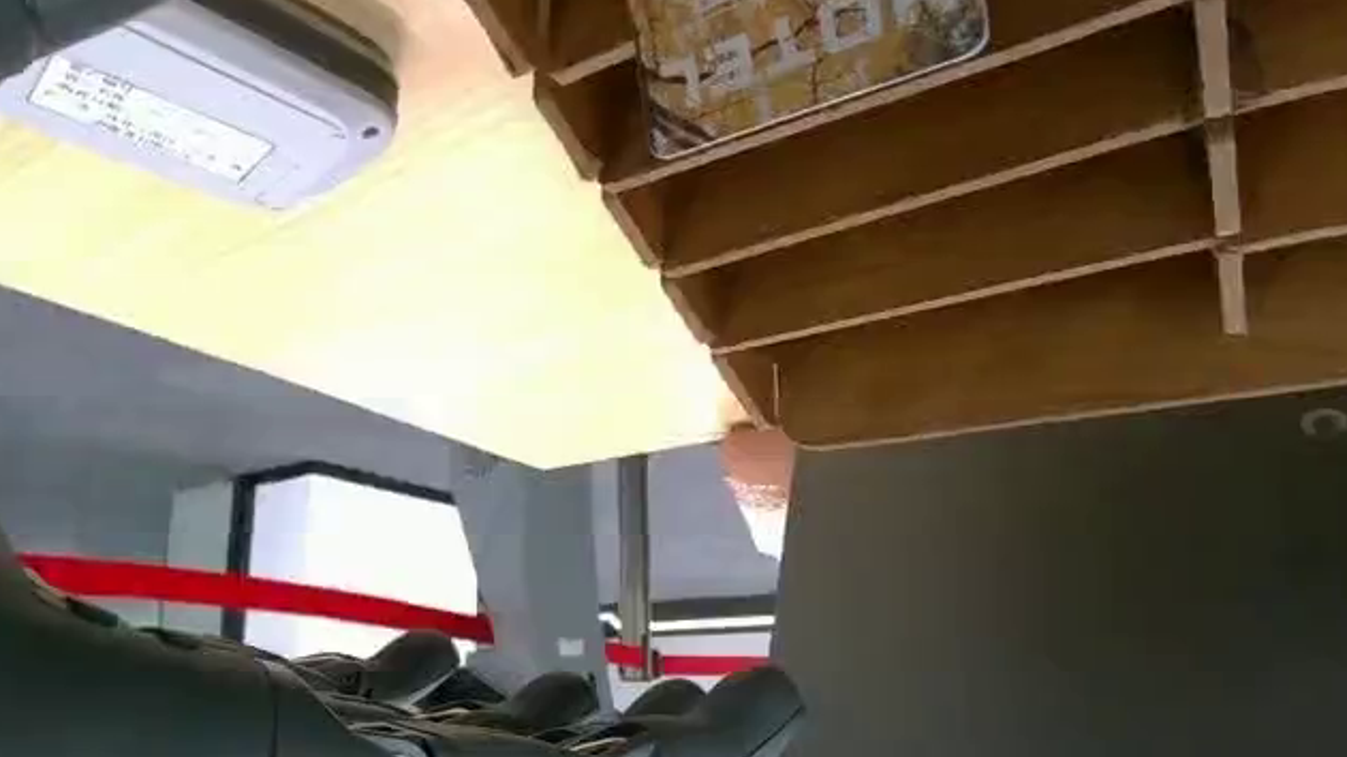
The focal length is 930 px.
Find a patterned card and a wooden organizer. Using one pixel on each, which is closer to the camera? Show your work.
Patterned card: pixel (779, 33), depth: about 14.1 cm
Wooden organizer: pixel (1132, 219), depth: about 16.9 cm
Comparison: 14.1 < 16.9
Closer to the camera: patterned card
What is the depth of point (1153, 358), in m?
0.186
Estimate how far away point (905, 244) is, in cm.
19.2
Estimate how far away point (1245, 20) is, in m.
0.143
